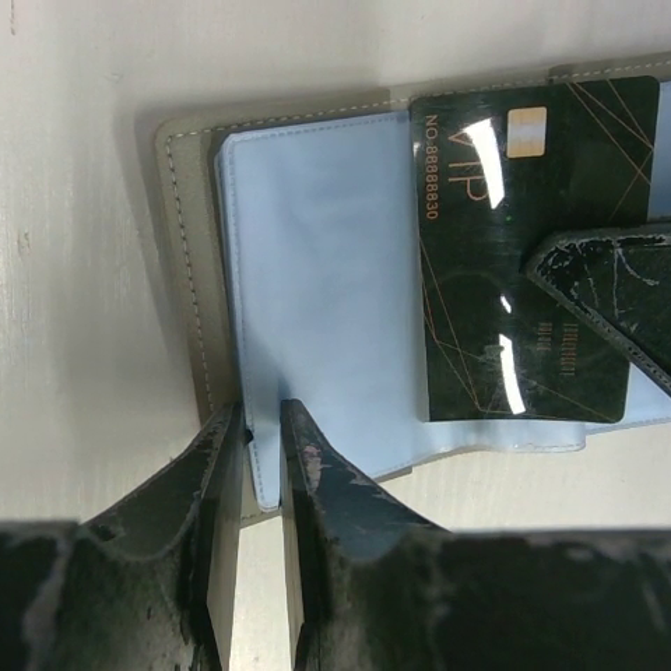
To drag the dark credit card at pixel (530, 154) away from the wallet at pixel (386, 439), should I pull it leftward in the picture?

No

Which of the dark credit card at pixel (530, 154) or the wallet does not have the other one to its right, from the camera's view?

The dark credit card

